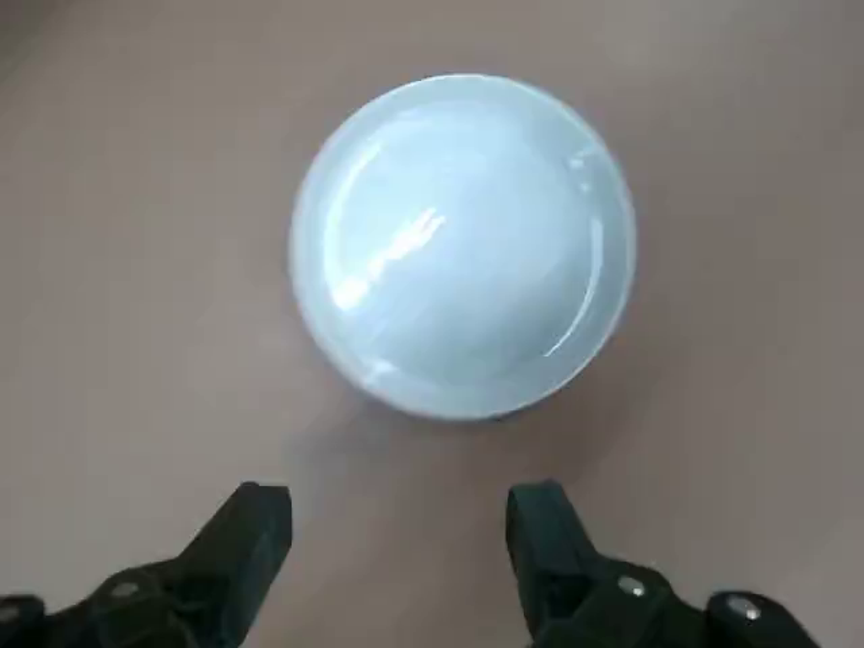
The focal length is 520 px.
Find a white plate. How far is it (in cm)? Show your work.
Location: (463, 243)
Opposite edges: (289, 246), (635, 246)
Span in pixels = 635 − 289 = 346 px
Actual span ≈ 19.2 cm
Distance from the camera = focal length × actual span ÷ span in pixels = 520 × 19.2 ÷ 346 = 28.9 cm
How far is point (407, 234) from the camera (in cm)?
29.9
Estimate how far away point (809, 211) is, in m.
0.303
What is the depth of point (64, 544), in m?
0.316
